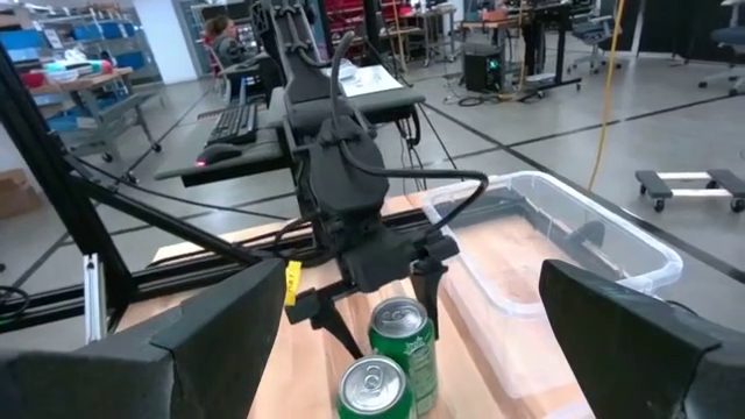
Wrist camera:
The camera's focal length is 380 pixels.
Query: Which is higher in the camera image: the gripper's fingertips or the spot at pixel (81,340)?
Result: In the camera image, the gripper's fingertips appear higher than the spot at pixel (81,340).
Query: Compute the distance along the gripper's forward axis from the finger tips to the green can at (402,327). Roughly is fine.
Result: Something like 20 centimetres.
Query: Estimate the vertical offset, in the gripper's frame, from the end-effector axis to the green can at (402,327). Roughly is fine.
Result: Move the gripper 17 centimetres down.
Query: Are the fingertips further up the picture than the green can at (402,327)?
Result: Yes.
